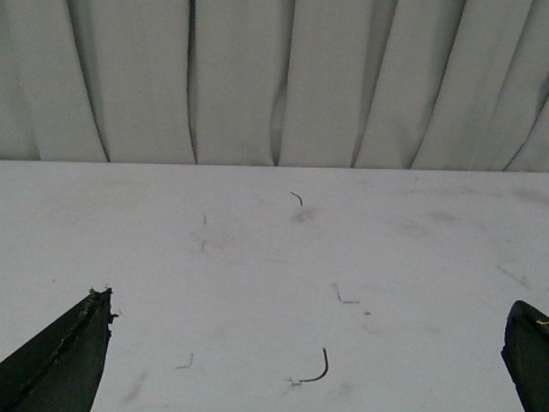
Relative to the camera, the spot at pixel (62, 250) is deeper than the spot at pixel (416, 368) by 10 centimeters.
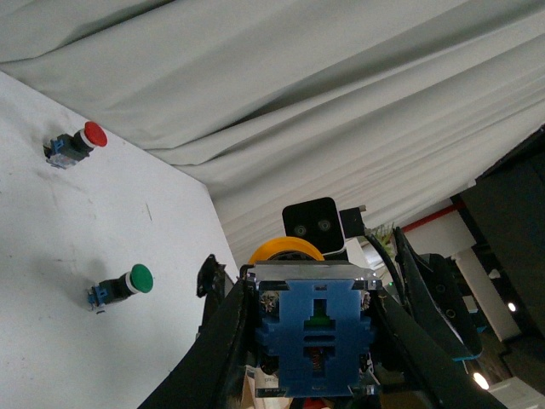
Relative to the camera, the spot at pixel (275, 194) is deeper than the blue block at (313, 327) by 100 centimeters.
